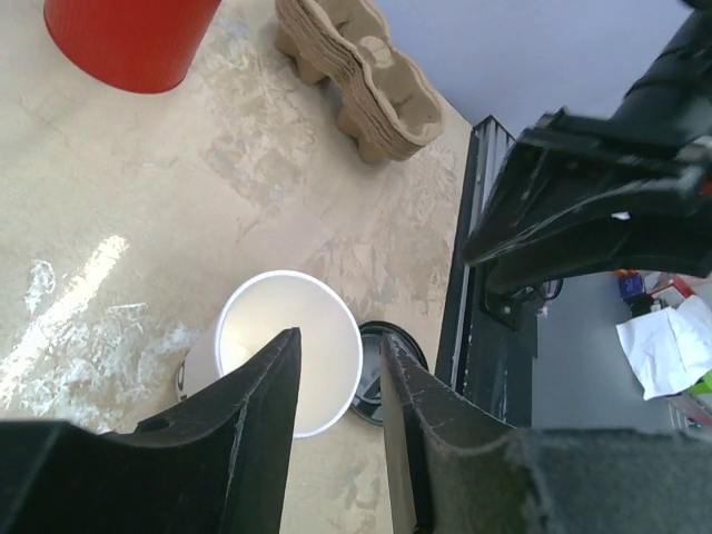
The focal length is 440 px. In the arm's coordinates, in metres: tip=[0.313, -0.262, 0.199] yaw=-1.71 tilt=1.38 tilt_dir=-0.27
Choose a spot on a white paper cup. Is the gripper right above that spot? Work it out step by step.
White paper cup: pixel (275, 300)
Spot straight below the gripper: (184, 419)
Error right in the picture ≈ 0.020 m
Error up in the picture ≈ 0.060 m
Picture right, in the arm's axes = (cos(yaw), sin(yaw)) = (cos(-1.71), sin(-1.71)) = (-0.139, -0.990)
Picture up, in the arm's axes = (-sin(yaw), cos(yaw)) = (0.990, -0.139)
Move = error right * picture right + error up * picture up = 0.020 * (-0.139, -0.990) + 0.060 * (0.990, -0.139) = (0.057, -0.028) m
New position = tip + move = (0.313, -0.262) + (0.057, -0.028) = (0.370, -0.290) m
Distance to move = sqrt(0.057^2 + (-0.028)^2) = 0.064 m
Lined up (within 0.02 m)? 0.064 >= 0.02, so no
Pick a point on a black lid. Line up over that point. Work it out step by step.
Black lid: pixel (367, 399)
Spot straight below the gripper: (184, 419)
Error right in the picture ≈ 0.151 m
Error up in the picture ≈ 0.032 m
Picture right, in the arm's axes = (cos(yaw), sin(yaw)) = (cos(-1.71), sin(-1.71)) = (-0.139, -0.990)
Picture up, in the arm's axes = (-sin(yaw), cos(yaw)) = (0.990, -0.139)
Move = error right * picture right + error up * picture up = 0.151 * (-0.139, -0.990) + 0.032 * (0.990, -0.139) = (0.011, -0.154) m
New position = tip + move = (0.313, -0.262) + (0.011, -0.154) = (0.324, -0.416) m
Distance to move = sqrt(0.011^2 + (-0.154)^2) = 0.154 m
Lined up to begin with (within 0.02 m)? 0.154 >= 0.02, so no
